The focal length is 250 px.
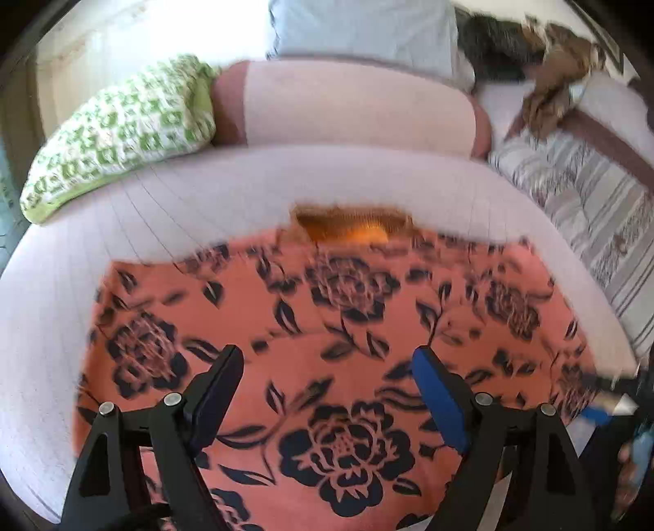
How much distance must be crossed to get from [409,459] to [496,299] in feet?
0.601

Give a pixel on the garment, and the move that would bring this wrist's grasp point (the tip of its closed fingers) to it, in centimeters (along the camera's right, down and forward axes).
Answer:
[327,346], offset (0.0, 1.4, 5.1)

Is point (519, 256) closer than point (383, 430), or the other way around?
point (383, 430)

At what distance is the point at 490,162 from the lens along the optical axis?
518 millimetres

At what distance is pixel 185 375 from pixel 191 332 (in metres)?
0.038

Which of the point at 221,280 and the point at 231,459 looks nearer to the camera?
the point at 231,459

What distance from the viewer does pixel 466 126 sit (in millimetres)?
465

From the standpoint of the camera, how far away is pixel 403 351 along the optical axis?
0.182 m

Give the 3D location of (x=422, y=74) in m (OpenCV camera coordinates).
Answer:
(0.244, -0.528, 0.447)

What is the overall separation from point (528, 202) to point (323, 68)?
1.759 ft

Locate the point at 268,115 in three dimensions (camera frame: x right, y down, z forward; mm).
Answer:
(-113, -319, 402)

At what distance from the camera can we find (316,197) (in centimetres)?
32.2

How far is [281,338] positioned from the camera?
183 millimetres

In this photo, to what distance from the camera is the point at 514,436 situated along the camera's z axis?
50 millimetres

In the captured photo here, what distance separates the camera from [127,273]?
207 mm

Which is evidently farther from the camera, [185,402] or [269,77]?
[269,77]

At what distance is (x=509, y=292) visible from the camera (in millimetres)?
223

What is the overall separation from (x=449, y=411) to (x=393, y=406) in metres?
0.087
